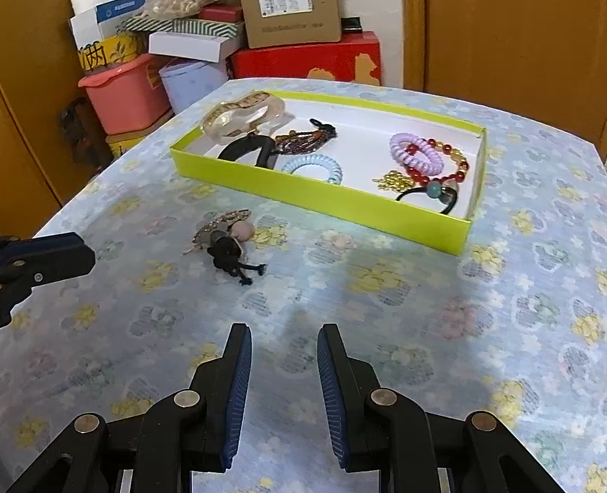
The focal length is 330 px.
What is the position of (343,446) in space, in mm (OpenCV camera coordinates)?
(10, 47, 68)

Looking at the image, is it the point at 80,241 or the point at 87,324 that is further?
the point at 87,324

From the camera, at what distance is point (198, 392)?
0.262ft

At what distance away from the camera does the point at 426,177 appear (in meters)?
0.26

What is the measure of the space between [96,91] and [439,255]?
3.093 feet

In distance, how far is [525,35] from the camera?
0.69 metres

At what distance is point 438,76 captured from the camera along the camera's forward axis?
0.86m

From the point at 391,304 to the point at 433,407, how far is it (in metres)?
0.07

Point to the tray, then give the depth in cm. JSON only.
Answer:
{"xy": [338, 202], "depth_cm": 24.0}

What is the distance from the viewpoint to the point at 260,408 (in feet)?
0.53

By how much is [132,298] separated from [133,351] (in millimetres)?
46

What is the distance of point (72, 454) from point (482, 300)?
0.713 feet

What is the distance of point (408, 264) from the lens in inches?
8.56

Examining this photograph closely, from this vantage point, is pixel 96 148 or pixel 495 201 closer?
pixel 495 201

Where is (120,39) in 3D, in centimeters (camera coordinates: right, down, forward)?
(-48.1, -56.3, 66.7)

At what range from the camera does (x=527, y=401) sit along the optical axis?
14.1cm

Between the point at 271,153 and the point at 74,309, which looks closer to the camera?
the point at 74,309

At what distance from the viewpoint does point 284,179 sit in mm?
251
